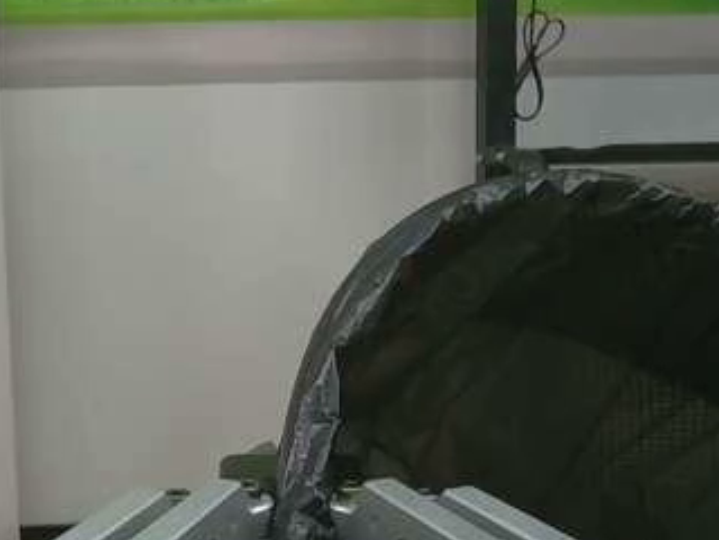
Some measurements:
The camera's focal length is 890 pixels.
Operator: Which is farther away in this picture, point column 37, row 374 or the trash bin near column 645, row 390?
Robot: Point column 37, row 374
